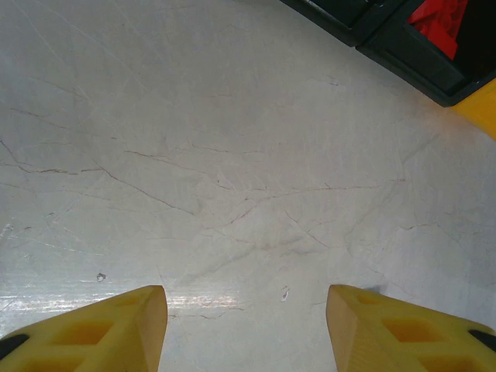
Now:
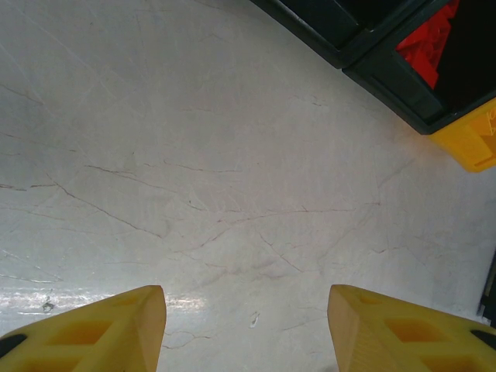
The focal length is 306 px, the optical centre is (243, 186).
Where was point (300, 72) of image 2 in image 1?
[315, 54]
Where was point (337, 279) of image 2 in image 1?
[364, 256]
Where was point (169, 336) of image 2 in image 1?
[206, 307]
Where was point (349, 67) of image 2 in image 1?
[362, 44]
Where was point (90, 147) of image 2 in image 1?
[128, 134]
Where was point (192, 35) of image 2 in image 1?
[211, 27]
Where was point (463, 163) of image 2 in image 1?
[493, 134]
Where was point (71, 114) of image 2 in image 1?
[111, 106]
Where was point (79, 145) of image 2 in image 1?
[119, 133]
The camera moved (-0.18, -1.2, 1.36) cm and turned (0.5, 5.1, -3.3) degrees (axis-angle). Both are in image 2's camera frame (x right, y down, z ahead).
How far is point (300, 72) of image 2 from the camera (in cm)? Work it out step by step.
Same point in image 1: (315, 54)
Lens distortion: small
Without the rotation = (315, 54) rotated by (-0.5, -5.1, 3.3) degrees = (294, 63)
Disparity in y = 63 − 72 = -9 px, too small to triangulate
Estimated depth ≈ 20.8 cm
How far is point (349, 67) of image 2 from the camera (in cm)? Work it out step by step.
Same point in image 1: (362, 44)
Lens distortion: small
Without the rotation = (362, 44) rotated by (-0.5, -5.1, 3.3) degrees = (339, 58)
Disparity in x = 339 − 349 = -10 px
Pixels from centre = 339 − 243 = 96 px
Depth = (focal length × move right − pixels from centre × move ahead) / disparity = (306 × (-0.18) − 96 × 1.36) / (-10) = (-55.08 − 130.56) / (-10) = -185.64 / (-10) = 18.6 cm
